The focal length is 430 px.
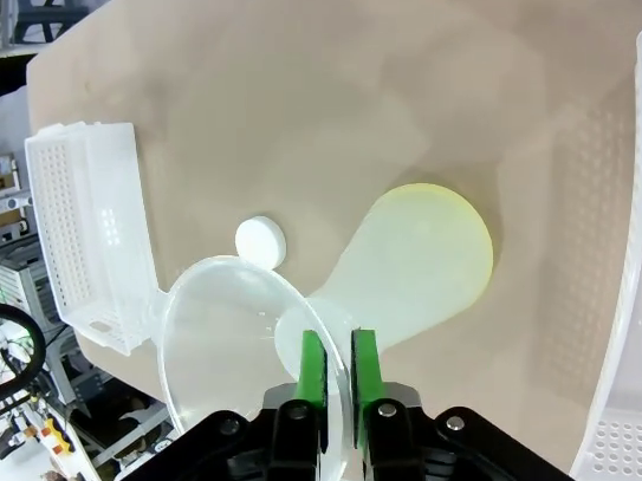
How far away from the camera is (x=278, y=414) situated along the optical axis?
0.10 m

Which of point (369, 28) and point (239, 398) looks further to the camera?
point (369, 28)

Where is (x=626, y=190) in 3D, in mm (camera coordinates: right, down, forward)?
(204, -34, 233)

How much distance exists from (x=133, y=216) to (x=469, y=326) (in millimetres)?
393

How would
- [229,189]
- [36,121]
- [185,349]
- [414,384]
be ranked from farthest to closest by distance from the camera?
[36,121]
[229,189]
[414,384]
[185,349]

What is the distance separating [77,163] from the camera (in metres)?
0.56

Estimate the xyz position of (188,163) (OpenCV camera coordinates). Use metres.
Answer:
(-0.141, -0.082, 0.434)

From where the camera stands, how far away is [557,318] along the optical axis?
0.28 m

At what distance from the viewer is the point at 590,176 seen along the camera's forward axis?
24.5cm

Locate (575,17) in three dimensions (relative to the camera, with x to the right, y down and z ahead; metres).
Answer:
(0.166, -0.148, 0.218)

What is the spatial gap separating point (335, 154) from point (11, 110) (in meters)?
3.56

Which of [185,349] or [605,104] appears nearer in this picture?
[185,349]

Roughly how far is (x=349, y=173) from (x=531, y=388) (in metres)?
0.23

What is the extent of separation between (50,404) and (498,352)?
1918 mm

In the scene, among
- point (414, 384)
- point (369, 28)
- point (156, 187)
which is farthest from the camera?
point (156, 187)

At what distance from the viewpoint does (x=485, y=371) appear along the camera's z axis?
0.33m

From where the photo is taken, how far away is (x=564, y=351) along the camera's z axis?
11.20 inches

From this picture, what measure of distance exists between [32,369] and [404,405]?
592mm

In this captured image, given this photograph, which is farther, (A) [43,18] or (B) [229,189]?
(A) [43,18]

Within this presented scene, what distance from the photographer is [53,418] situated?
4.901 feet

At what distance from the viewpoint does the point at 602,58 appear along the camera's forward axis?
218 mm

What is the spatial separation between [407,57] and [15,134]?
11.595 ft

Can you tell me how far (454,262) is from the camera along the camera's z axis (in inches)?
10.14
